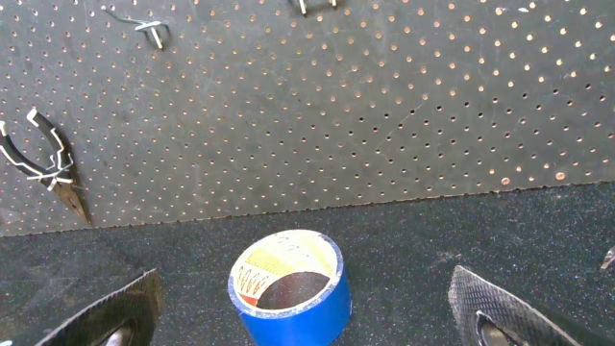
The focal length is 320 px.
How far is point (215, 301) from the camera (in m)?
0.297
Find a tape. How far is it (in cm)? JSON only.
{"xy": [291, 315], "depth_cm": 21.3}
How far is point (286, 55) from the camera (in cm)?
31.1
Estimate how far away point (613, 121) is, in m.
0.292
